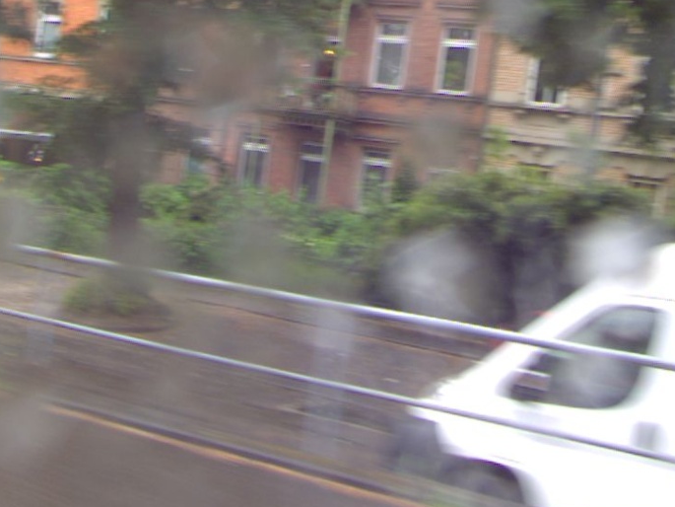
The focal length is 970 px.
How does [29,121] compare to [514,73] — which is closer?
[29,121]

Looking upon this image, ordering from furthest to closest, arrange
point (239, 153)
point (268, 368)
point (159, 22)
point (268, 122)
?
point (239, 153) → point (268, 122) → point (268, 368) → point (159, 22)

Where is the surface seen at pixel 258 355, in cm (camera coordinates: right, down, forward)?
(-124, 155, 1551)

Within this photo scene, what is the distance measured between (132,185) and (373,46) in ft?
45.8

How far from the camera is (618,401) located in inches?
250

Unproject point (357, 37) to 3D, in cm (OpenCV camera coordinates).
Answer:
(61, -619, 2893)

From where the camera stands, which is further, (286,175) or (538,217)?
(286,175)

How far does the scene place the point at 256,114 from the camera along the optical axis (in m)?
30.5

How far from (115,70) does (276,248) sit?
14732 millimetres

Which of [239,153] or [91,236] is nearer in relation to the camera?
[91,236]

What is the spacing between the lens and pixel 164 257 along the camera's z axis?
23306 millimetres

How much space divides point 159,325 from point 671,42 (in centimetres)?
904

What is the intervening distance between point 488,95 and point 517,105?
0.92 metres

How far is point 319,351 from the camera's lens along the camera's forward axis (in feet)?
54.2

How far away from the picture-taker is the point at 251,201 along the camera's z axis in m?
27.6

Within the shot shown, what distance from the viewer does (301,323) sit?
63.9ft

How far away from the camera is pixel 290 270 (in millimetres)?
22824

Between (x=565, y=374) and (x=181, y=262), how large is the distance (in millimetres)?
17218

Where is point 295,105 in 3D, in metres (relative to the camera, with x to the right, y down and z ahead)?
(-1.28, -4.41, 29.87)

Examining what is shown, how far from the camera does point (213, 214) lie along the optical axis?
24.5 meters

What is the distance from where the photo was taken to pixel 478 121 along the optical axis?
27.3 metres

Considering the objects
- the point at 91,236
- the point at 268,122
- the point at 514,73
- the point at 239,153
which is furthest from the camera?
the point at 239,153

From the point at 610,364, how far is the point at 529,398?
0.61 metres
